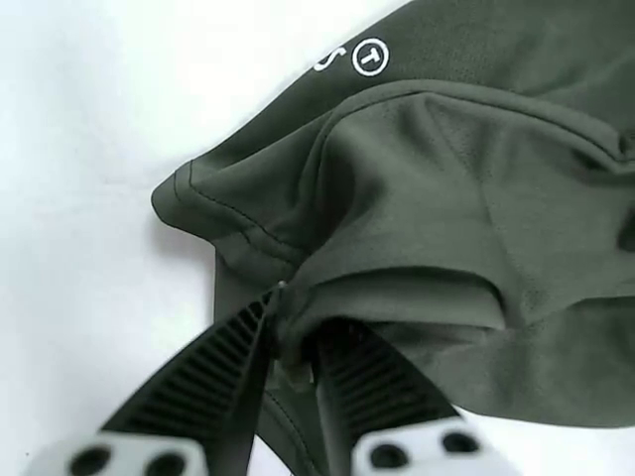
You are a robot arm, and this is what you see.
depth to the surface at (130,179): 0.19 m
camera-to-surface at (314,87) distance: 0.16 m
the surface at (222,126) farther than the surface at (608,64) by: 0.03 m
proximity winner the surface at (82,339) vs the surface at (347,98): the surface at (347,98)
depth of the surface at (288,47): 0.17 m
